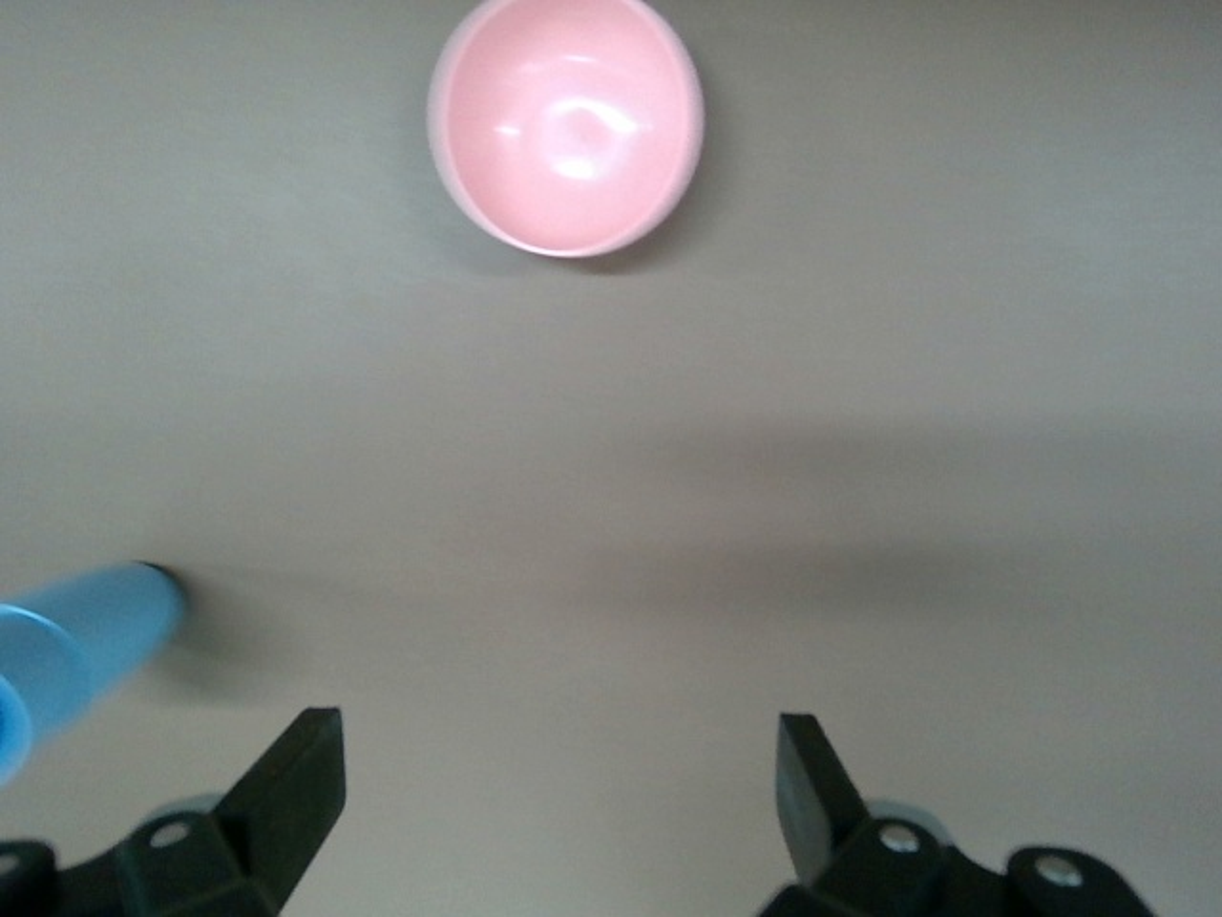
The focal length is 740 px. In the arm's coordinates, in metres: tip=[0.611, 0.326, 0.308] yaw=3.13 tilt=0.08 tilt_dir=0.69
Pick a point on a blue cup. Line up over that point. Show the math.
Blue cup: at (83, 631)
Spot straight below the gripper: (624, 471)
Error right in the picture: about -0.302 m
Error up in the picture: about -0.074 m
Picture right, in the arm's axes = (cos(yaw), sin(yaw)) = (cos(3.13), sin(3.13)) = (-1.000, 0.012)
Picture up, in the arm's axes = (-sin(yaw), cos(yaw)) = (-0.012, -1.000)
Move = error right * picture right + error up * picture up = -0.302 * (-1.000, 0.012) + (-0.074) * (-0.012, -1.000) = (0.303, 0.070) m
Target = tip + move = (0.611, 0.326) + (0.303, 0.070) = (0.914, 0.396) m
Distance to move = sqrt(0.303^2 + 0.070^2) = 0.311 m
Lined up before the move (within 0.02 m)? 0.311 >= 0.02, so no
